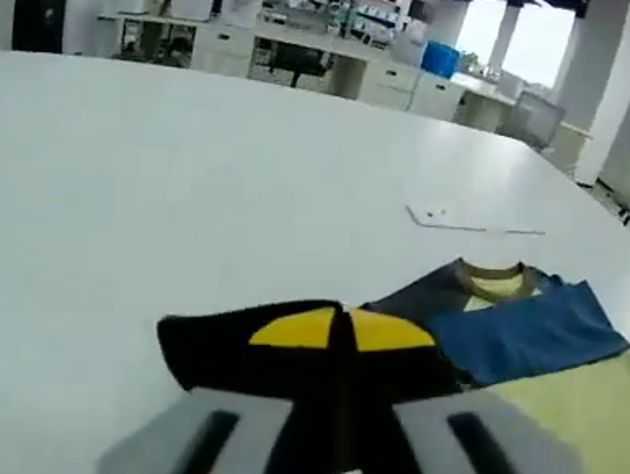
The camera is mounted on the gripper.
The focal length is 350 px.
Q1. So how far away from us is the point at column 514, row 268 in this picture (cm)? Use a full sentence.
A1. The distance from the camera to the point at column 514, row 268 is 42.3 centimetres.

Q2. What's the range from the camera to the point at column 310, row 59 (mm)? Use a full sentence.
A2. From the viewpoint of this photo, the point at column 310, row 59 is 2937 millimetres away.

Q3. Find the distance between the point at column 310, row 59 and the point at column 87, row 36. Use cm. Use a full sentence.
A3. The direct distance between the point at column 310, row 59 and the point at column 87, row 36 works out to 205.3 centimetres.

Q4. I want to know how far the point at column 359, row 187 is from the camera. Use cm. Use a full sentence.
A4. In this image, the depth of the point at column 359, row 187 is roughly 52.7 centimetres.

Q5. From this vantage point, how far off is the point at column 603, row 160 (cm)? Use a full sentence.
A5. Along the camera's viewing axis, the point at column 603, row 160 is 328.5 centimetres out.

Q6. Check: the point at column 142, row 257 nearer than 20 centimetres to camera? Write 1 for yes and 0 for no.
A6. 0

